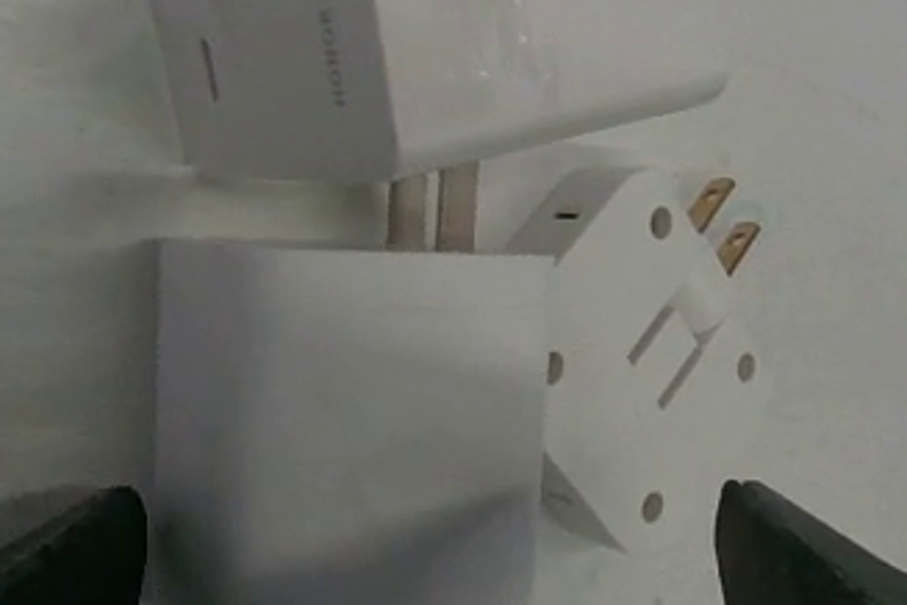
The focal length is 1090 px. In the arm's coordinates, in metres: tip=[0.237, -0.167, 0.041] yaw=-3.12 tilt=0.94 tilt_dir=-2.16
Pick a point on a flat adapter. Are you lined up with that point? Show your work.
Flat adapter: pixel (655, 353)
Going straight down, the gripper lands at: (424, 495)
Error right in the picture ≈ 0.064 m
Error up in the picture ≈ 0.013 m
Picture right, in the arm's axes = (cos(yaw), sin(yaw)) = (cos(-3.12), sin(-3.12)) = (-1.000, -0.022)
Picture up, in the arm's axes = (-sin(yaw), cos(yaw)) = (0.022, -1.000)
Move = error right × picture right + error up × picture up = 0.064 × (-1.000, -0.022) + 0.013 × (0.022, -1.000) = (-0.064, -0.014) m
Goal = tip + move = (0.237, -0.167) + (-0.064, -0.014) = (0.173, -0.181) m
Distance to move = √((-0.064)² + (-0.014)²) = 0.066 m
Lined up (within 0.02 m)? 0.066 ≥ 0.02, so no
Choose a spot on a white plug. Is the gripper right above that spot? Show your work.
White plug: pixel (339, 450)
Going straight down, the gripper lands at: (424, 495)
Error right in the picture ≈ -0.014 m
Error up in the picture ≈ 0.008 m
Picture right, in the arm's axes = (cos(yaw), sin(yaw)) = (cos(-3.12), sin(-3.12)) = (-1.000, -0.022)
Picture up, in the arm's axes = (-sin(yaw), cos(yaw)) = (0.022, -1.000)
Move = error right × picture right + error up × picture up = -0.014 × (-1.000, -0.022) + 0.008 × (0.022, -1.000) = (0.014, -0.008) m
Goal = tip + move = (0.237, -0.167) + (0.014, -0.008) = (0.251, -0.175) m
Distance to move = √(0.014² + (-0.008)²) = 0.016 m
Lined up (within 0.02 m)? 0.016 < 0.02, so yes
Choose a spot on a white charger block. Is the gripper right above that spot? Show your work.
White charger block: pixel (434, 34)
Going straight down, the gripper lands at: (424, 495)
Error right in the picture ≈ -0.016 m
Error up in the picture ≈ 0.058 m
Picture right, in the arm's axes = (cos(yaw), sin(yaw)) = (cos(-3.12), sin(-3.12)) = (-1.000, -0.022)
Picture up, in the arm's axes = (-sin(yaw), cos(yaw)) = (0.022, -1.000)
Move = error right × picture right + error up × picture up = -0.016 × (-1.000, -0.022) + 0.058 × (0.022, -1.000) = (0.017, -0.058) m
Goal = tip + move = (0.237, -0.167) + (0.017, -0.058) = (0.254, -0.225) m
Distance to move = √(0.017² + (-0.058)²) = 0.060 m
Lined up (within 0.02 m)? 0.060 ≥ 0.02, so no
